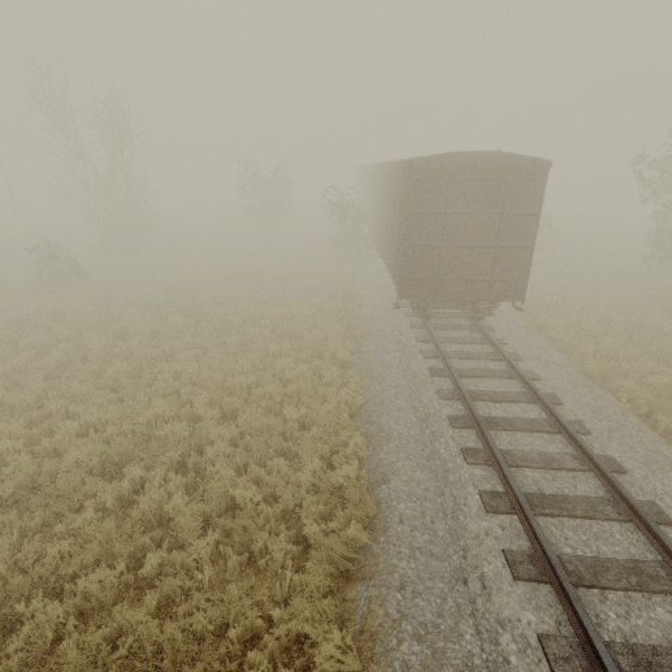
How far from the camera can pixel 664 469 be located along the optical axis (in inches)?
299

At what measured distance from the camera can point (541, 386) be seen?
32.2ft

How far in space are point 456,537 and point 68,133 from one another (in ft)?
83.2

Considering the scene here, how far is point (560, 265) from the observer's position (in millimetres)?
23492

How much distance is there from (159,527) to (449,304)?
925 cm

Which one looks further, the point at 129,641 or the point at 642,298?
the point at 642,298

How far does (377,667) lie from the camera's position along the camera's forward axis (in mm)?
4593

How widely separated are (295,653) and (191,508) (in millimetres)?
2595

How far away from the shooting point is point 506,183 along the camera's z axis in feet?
35.4

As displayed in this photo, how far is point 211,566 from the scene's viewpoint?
5980 millimetres

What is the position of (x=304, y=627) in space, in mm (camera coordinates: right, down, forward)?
(-376, 3310, 4871)

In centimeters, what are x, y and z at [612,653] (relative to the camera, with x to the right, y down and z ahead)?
(276, 317, 455)

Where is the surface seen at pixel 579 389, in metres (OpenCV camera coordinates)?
(5.54, 1.20, 10.10)

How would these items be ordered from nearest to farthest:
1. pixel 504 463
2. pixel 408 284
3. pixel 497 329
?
pixel 504 463, pixel 408 284, pixel 497 329

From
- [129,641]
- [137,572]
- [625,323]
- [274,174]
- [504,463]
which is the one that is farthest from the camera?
[274,174]

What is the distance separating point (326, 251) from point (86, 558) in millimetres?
22735

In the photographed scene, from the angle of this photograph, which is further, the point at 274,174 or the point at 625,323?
the point at 274,174

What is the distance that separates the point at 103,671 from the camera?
15.2ft

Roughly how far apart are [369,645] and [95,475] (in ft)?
17.3

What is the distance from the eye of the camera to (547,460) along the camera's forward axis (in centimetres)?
733

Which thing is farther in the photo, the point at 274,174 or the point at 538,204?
the point at 274,174

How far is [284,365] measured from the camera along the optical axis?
36.1 feet

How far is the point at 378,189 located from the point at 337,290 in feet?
17.4
